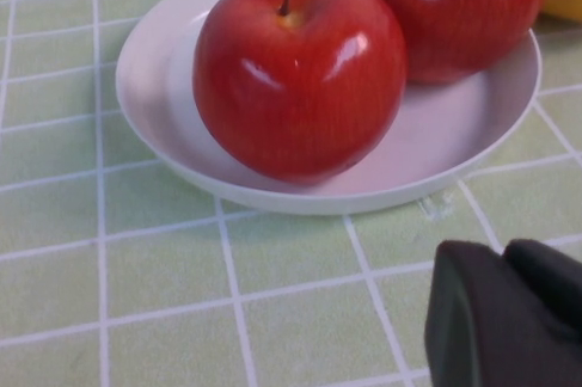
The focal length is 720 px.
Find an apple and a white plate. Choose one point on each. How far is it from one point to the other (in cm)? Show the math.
Apple: pixel (298, 84), depth ≈ 24.3 cm
White plate: pixel (447, 127), depth ≈ 30.9 cm
Offset across the image ≈ 7.2 cm
Depth offset = 30.9 − 24.3 = 6.6 cm
Total distance = √(offset across the image² + depth offset²) = √(7.2² + 6.6²) = 9.8 cm
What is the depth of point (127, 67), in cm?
34.4
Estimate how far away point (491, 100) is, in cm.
31.5
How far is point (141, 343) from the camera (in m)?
0.25
